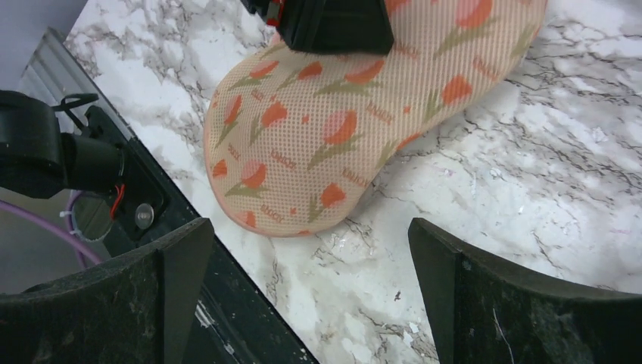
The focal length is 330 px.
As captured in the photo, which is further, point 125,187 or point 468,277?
point 125,187

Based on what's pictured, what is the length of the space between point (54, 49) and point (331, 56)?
500 millimetres

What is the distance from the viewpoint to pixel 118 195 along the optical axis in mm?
392

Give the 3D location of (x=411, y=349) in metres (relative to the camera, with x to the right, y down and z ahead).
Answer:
(0.069, 0.128, 0.254)

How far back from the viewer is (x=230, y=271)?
329mm

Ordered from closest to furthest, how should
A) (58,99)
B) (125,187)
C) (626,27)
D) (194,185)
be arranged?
(626,27)
(194,185)
(125,187)
(58,99)

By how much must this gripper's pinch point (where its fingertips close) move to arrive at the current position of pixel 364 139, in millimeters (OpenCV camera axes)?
(36, -51, 85)

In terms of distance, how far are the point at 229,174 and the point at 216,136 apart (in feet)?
0.133

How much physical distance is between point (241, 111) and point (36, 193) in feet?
0.768

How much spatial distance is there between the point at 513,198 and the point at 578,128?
0.064 m

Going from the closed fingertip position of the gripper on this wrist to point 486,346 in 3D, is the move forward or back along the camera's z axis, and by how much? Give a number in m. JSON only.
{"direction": "back", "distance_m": 0.068}

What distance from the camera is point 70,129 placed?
1.477ft

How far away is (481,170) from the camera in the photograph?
0.248 m

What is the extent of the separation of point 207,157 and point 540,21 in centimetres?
28.0

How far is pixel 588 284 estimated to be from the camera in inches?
8.48

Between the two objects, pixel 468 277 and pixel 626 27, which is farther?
pixel 626 27

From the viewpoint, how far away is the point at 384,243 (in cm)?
27.1

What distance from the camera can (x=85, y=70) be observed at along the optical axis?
46.2cm

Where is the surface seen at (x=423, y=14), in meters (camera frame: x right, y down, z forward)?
(0.070, -0.118, 0.227)

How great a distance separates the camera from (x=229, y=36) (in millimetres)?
362

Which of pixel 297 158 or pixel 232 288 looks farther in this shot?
pixel 232 288

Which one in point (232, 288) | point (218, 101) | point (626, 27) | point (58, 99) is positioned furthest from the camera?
point (58, 99)

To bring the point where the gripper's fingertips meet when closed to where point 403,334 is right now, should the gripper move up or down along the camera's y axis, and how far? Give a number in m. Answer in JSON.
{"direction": "down", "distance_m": 0.100}

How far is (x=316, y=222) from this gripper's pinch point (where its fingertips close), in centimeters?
11.0

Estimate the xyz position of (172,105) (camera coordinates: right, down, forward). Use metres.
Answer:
(-0.177, -0.092, 0.385)

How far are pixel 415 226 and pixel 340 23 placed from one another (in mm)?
132

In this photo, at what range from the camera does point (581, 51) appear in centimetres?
23.0
